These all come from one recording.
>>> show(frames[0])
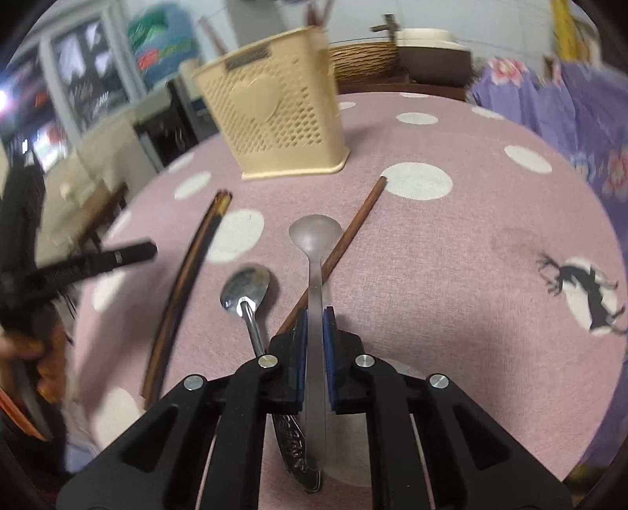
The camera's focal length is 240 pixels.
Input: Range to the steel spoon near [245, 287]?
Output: 15.5 cm
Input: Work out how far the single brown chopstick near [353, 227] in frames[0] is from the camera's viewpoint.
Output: 18.0 cm
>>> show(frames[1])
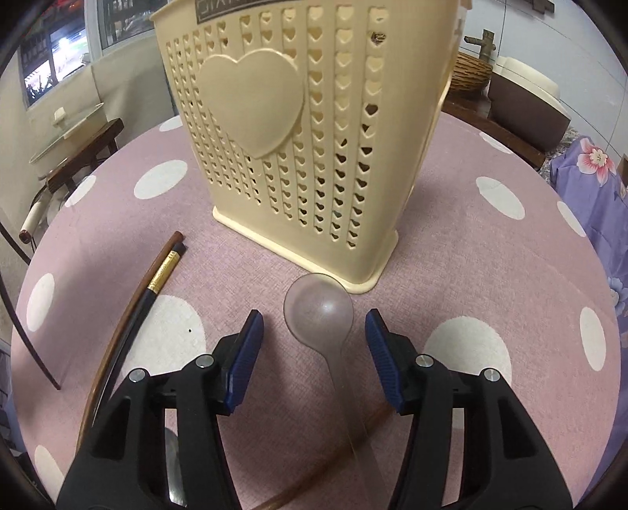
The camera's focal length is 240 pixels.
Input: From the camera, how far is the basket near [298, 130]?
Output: 7.9 cm
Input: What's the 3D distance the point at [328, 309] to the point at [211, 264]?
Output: 8.3 cm
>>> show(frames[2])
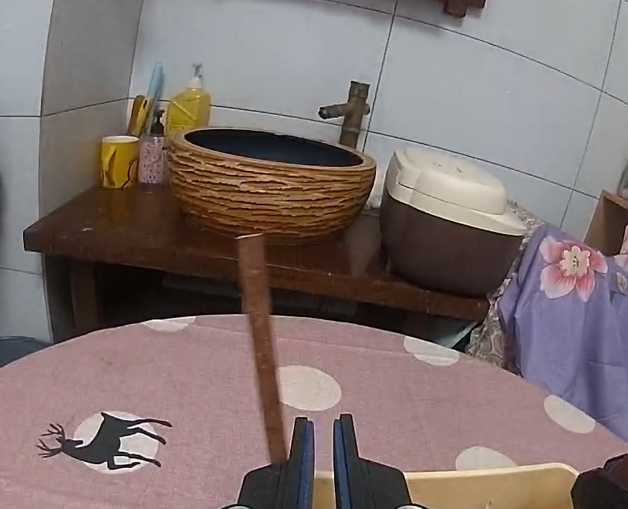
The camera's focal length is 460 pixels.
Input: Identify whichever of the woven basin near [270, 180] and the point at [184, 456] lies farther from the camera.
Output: the woven basin near [270, 180]
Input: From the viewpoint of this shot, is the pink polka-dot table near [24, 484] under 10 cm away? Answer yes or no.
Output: no
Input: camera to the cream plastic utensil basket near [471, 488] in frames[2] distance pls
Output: 16.3 cm
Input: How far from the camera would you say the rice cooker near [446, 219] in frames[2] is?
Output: 64.7 cm
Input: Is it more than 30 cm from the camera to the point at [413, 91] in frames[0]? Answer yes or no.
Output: yes
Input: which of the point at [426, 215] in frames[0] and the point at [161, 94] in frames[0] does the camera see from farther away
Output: the point at [161, 94] in frames[0]
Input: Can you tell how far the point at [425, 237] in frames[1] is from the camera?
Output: 16.7 cm
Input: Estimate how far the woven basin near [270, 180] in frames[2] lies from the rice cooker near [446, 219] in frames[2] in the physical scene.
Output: 26.6 cm
